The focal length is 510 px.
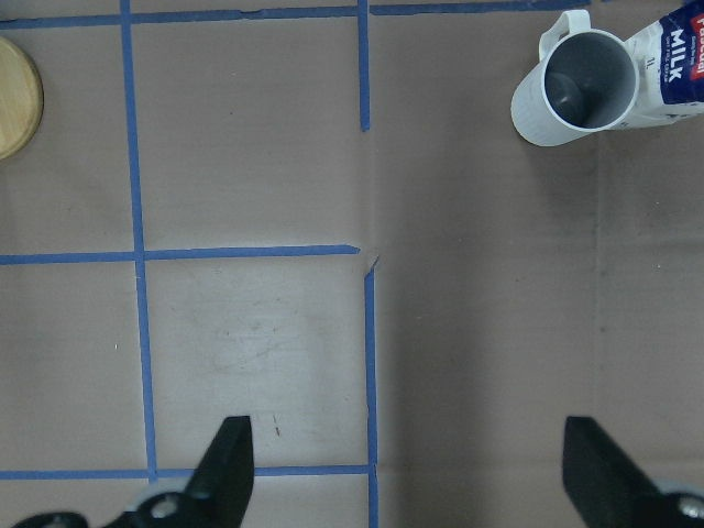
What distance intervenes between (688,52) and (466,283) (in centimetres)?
27.0

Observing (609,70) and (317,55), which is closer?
(609,70)

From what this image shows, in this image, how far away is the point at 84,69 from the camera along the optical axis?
520mm

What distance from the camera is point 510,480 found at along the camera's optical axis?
1.801ft

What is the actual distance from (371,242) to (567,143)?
0.734 ft

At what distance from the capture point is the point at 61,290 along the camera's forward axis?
1.767ft

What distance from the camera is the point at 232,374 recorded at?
0.544 meters

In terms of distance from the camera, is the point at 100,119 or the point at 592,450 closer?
the point at 592,450

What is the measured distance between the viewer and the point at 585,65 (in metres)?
0.464

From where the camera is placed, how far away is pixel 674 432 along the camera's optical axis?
21.36 inches

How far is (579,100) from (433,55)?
5.96 inches

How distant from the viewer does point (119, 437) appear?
0.551 meters

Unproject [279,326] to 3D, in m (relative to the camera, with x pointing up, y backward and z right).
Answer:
(-0.064, -0.539, -0.079)

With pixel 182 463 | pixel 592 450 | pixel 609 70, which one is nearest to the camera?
pixel 592 450

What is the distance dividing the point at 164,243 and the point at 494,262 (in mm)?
345

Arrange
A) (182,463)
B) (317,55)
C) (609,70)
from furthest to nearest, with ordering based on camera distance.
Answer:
(182,463), (317,55), (609,70)

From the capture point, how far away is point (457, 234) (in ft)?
1.737

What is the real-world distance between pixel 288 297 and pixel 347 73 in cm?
23.8

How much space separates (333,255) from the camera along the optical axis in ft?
1.748

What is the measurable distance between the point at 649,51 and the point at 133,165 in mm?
483

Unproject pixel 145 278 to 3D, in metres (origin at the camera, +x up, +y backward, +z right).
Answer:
(-0.014, -0.537, -0.220)

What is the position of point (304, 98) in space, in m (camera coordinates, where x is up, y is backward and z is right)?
(0.171, -0.520, -0.052)
